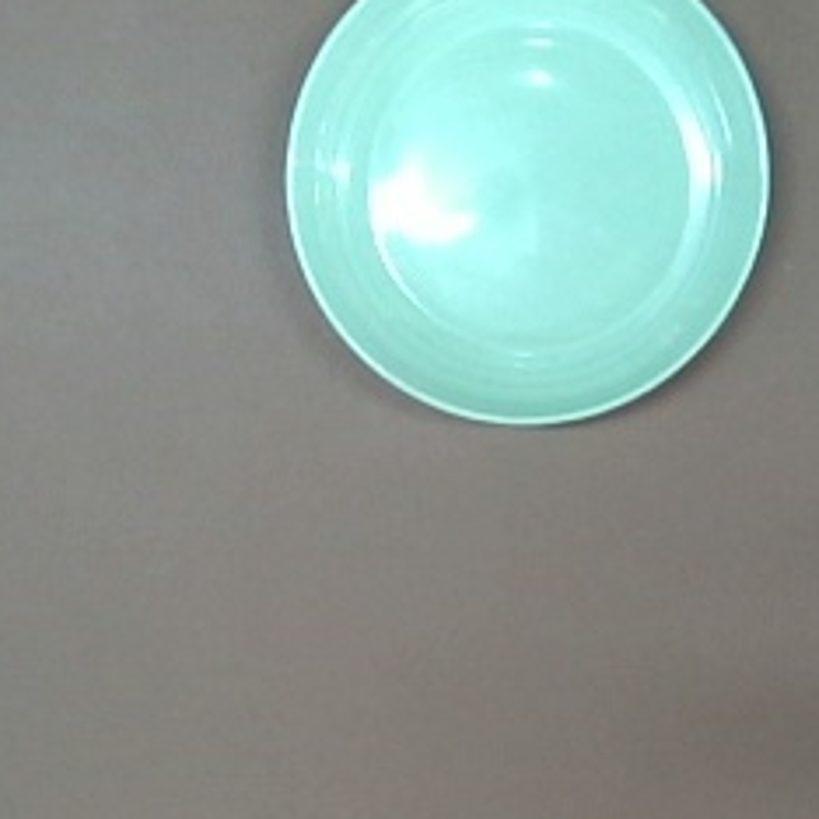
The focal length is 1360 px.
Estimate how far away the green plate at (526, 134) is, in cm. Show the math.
Actual size ≈ 19.9 cm
Edges: (288, 176), (768, 176)
Apparent size = 768 - 288 = 480 px
Distance = focal length × actual size / apparent size = 1360 × 19.9 / 480 = 56.4 cm
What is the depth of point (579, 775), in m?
0.623
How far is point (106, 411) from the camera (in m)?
0.608
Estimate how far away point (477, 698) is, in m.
0.619
